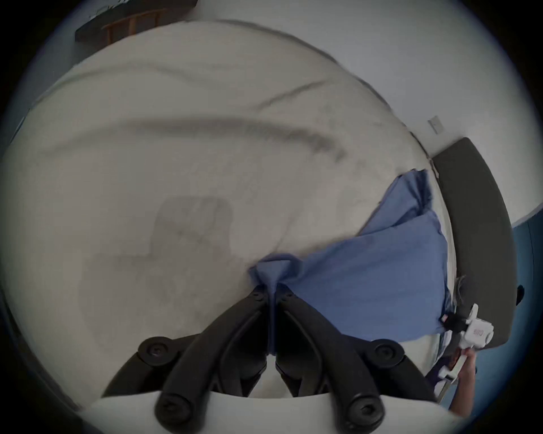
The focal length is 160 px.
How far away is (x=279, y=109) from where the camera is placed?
16.9cm

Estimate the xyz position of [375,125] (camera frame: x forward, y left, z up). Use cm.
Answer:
(32.7, -27.8, 24.6)

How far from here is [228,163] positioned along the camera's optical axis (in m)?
0.12

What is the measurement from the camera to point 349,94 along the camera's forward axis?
0.34m

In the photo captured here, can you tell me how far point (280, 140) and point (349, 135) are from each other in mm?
153

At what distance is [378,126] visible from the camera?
1.109 ft

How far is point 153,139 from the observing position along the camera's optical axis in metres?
0.10

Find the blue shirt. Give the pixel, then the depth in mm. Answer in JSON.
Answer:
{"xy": [367, 281], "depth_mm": 164}

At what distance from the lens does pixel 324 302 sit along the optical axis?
0.460 ft

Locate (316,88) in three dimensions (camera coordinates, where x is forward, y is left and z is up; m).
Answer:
(0.255, -0.094, 0.269)

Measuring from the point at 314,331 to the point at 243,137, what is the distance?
15.0cm

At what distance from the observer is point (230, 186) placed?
11.1 centimetres

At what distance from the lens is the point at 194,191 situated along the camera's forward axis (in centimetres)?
10.0

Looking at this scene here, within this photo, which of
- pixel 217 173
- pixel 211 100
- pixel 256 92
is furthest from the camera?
pixel 256 92

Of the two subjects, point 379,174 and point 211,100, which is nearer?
point 211,100

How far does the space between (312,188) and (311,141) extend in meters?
0.07

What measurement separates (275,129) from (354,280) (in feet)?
0.61

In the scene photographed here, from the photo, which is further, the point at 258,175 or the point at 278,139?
the point at 278,139
